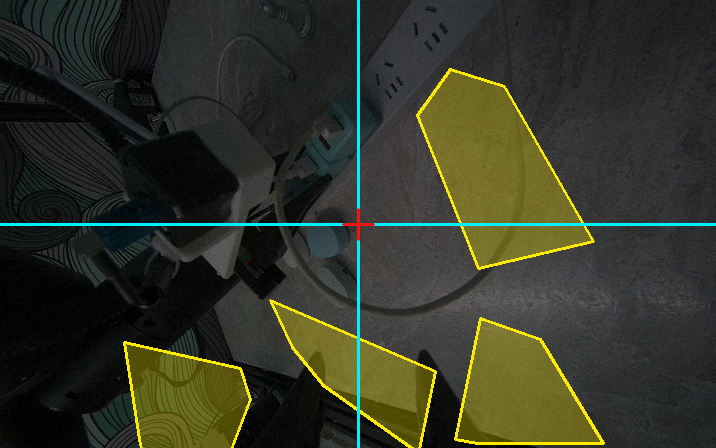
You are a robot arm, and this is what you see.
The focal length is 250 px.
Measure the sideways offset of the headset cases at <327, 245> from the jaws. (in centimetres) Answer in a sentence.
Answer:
I'd say 4.7 cm to the left.
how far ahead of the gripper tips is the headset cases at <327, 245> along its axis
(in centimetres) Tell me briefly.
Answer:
The headset cases at <327, 245>: 20.0 cm.
